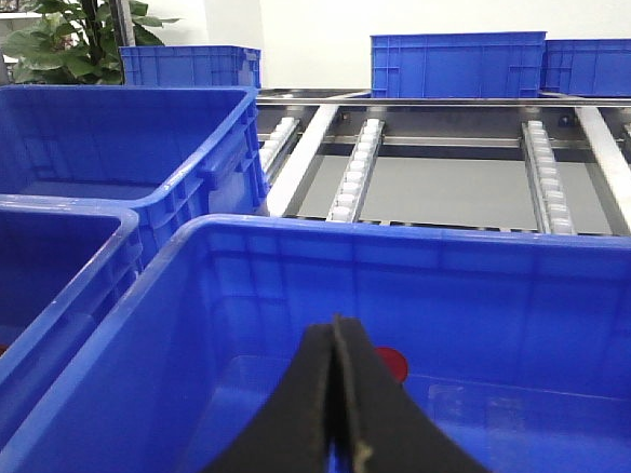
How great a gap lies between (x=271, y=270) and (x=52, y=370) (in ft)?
0.568

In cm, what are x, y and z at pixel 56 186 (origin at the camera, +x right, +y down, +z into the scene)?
(-40.5, -7.9, 84.6)

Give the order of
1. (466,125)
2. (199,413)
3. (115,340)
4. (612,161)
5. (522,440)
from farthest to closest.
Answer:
(466,125)
(612,161)
(199,413)
(522,440)
(115,340)

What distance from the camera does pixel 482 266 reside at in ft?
1.303

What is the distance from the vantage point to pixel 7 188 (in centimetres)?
81.4

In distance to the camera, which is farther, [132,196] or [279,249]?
[132,196]

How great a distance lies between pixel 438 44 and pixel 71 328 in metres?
1.050

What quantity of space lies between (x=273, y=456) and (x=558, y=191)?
0.739 meters

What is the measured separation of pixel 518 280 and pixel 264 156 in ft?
1.893

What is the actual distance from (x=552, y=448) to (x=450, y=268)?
162mm

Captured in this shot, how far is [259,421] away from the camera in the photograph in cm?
7.9

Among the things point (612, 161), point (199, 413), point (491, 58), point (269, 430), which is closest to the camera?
point (269, 430)

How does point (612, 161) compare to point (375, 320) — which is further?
point (612, 161)

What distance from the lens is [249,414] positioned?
0.468 metres

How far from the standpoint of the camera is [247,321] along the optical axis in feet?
1.606

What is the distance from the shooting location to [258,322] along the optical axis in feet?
1.599

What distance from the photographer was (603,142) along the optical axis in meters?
0.799

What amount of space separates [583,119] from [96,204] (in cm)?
76.2

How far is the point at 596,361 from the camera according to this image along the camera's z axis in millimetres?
423

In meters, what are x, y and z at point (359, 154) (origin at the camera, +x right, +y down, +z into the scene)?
(0.073, -0.136, 0.875)

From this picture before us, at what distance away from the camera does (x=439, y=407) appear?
0.453 metres

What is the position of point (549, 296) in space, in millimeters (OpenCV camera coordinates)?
(177, 45, 399)

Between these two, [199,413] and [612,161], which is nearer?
[199,413]
